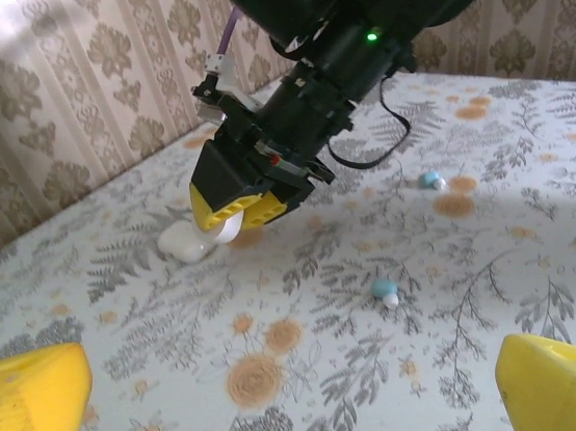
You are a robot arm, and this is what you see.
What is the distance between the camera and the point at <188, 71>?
Roughly 670mm.
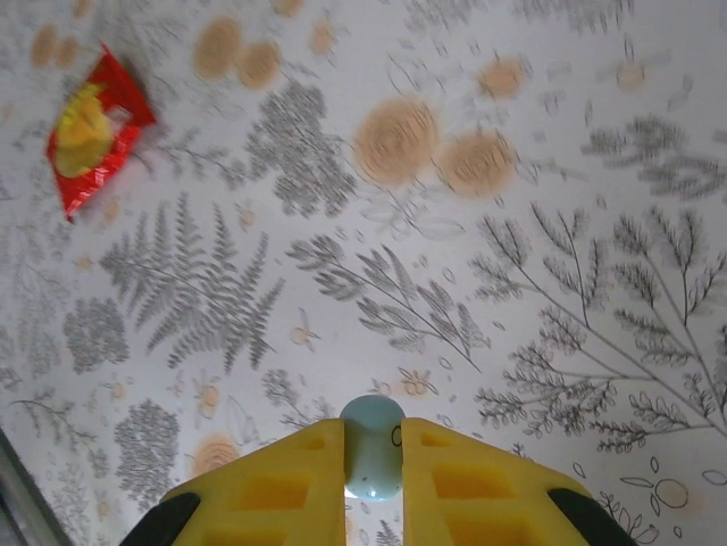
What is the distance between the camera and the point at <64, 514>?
Roughly 290mm.
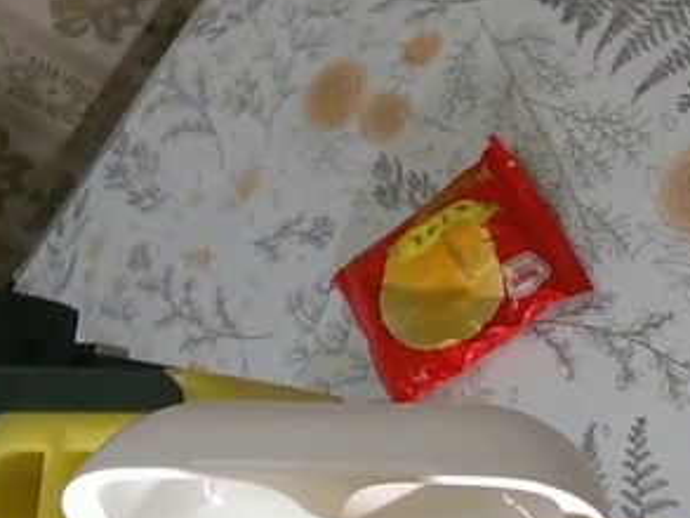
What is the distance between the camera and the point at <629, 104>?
Roughly 374mm.
